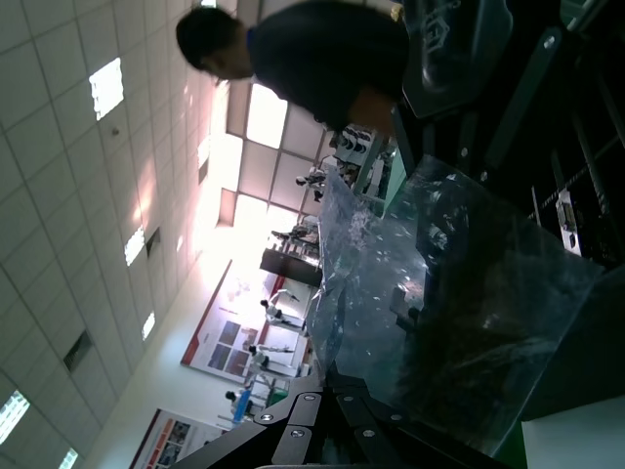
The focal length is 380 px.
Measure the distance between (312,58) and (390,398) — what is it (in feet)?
3.51

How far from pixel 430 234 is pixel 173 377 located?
705.5 cm

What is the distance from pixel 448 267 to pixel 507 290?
0.084ft

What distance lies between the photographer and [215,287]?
745.8cm

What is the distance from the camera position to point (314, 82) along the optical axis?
3.537 feet

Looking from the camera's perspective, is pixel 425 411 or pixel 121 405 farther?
pixel 121 405

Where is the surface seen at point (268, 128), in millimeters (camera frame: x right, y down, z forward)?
(-735, -1830, 6726)

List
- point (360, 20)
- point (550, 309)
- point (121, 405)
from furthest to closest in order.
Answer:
point (121, 405) > point (360, 20) > point (550, 309)

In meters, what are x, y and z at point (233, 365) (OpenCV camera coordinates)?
(-1.283, 2.242, 6.450)

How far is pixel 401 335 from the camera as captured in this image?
0.17 metres

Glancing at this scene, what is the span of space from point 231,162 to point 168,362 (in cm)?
372.5

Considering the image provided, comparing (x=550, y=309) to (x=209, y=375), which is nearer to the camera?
(x=550, y=309)

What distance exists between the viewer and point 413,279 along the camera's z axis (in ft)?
0.57

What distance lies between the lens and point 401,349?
16.5 cm

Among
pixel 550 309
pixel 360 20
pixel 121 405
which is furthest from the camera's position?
pixel 121 405

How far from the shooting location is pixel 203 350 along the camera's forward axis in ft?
21.85

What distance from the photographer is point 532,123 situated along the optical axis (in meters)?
0.17

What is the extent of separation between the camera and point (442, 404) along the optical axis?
16.1cm

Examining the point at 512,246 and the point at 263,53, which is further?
the point at 263,53

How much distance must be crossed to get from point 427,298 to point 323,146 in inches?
254.77

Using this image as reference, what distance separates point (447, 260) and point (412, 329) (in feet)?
0.12

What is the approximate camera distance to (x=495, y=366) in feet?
0.53

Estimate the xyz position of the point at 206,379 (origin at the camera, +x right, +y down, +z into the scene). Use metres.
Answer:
(-1.738, 2.465, 6.418)
